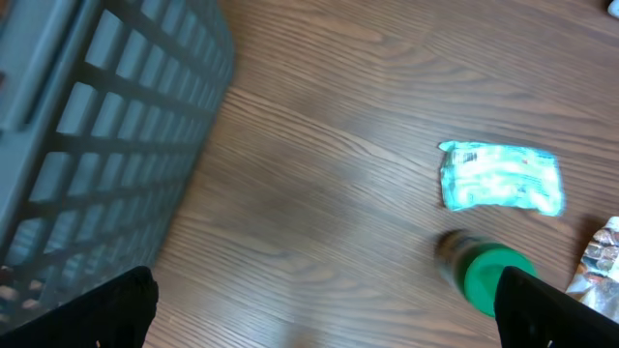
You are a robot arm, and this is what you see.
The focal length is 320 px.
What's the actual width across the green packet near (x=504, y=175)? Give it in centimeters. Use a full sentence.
The green packet near (x=504, y=175) is approximately 6.6 cm in width.
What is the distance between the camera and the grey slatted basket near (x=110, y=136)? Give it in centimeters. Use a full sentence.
The z-distance from the camera to the grey slatted basket near (x=110, y=136) is 18.4 cm.
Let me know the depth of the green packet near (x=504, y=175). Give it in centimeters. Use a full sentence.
Seen from the camera, the green packet near (x=504, y=175) lies at a depth of 33.6 cm.
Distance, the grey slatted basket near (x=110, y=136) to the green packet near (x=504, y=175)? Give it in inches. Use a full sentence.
The estimated distance from the green packet near (x=504, y=175) to the grey slatted basket near (x=110, y=136) is 14.2 in.
